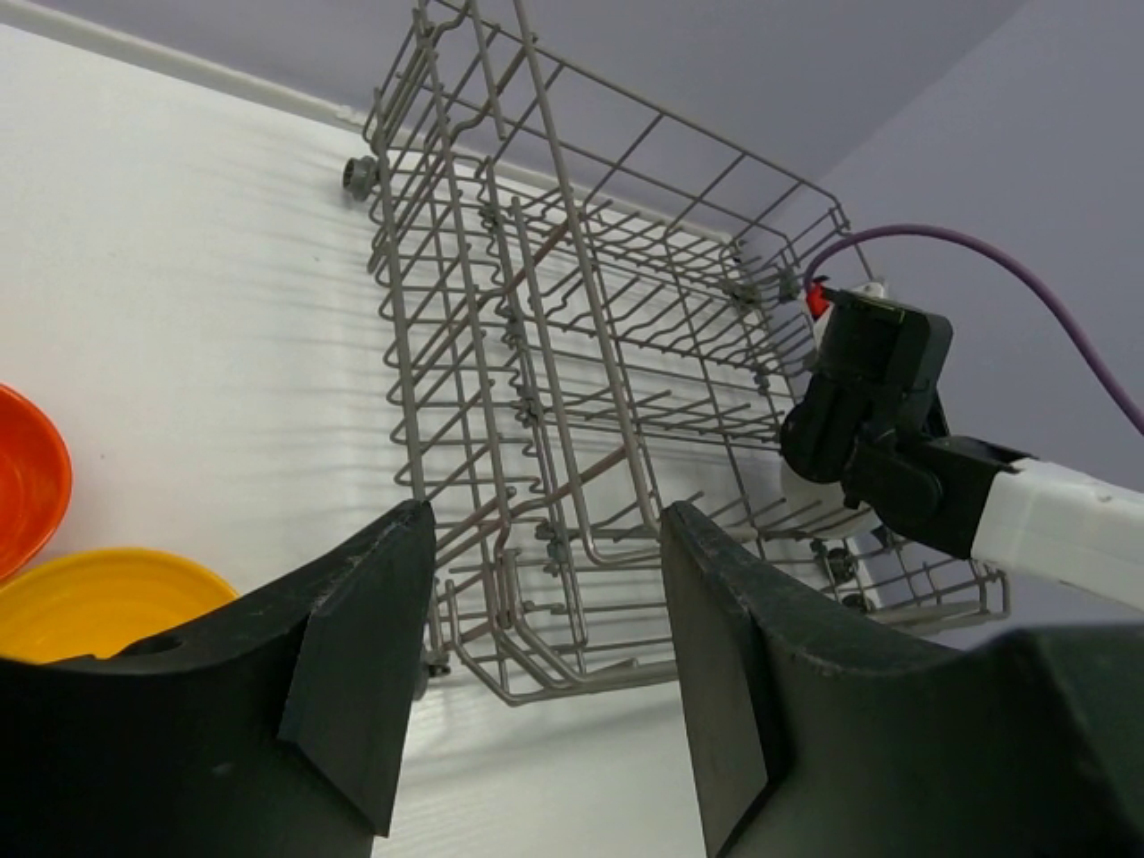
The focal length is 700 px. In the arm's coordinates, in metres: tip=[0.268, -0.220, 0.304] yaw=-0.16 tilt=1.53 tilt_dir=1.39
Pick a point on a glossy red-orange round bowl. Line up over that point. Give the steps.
Glossy red-orange round bowl: pixel (33, 454)
Going straight down, the gripper lands at: (232, 764)
Gap right in the image ≈ -0.129 m
Gap up in the image ≈ 0.109 m
Image right, in the arm's axes = (cos(yaw), sin(yaw)) = (cos(-0.16), sin(-0.16)) = (0.987, -0.159)
Image up, in the arm's axes = (-sin(yaw), cos(yaw)) = (0.159, 0.987)
Move = gap right × image right + gap up × image up = -0.129 × (0.987, -0.159) + 0.109 × (0.159, 0.987) = (-0.110, 0.128) m
Target = tip + move = (0.268, -0.220) + (-0.110, 0.128) = (0.158, -0.092) m
Length of the move = √((-0.110)² + 0.128²) = 0.169 m
Lined up already (within 0.02 m)? 0.169 ≥ 0.02, so no
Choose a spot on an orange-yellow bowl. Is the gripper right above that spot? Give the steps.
Orange-yellow bowl: pixel (90, 603)
Going straight down, the gripper lands at: (232, 764)
Gap right in the image ≈ -0.084 m
Gap up in the image ≈ 0.050 m
Image right, in the arm's axes = (cos(yaw), sin(yaw)) = (cos(-0.16), sin(-0.16)) = (0.987, -0.159)
Image up, in the arm's axes = (-sin(yaw), cos(yaw)) = (0.159, 0.987)
Move = gap right × image right + gap up × image up = -0.084 × (0.987, -0.159) + 0.050 × (0.159, 0.987) = (-0.075, 0.063) m
Target = tip + move = (0.268, -0.220) + (-0.075, 0.063) = (0.193, -0.157) m
Length of the move = √((-0.075)² + 0.063²) = 0.098 m
Lined up (within 0.02 m)? 0.098 ≥ 0.02, so no
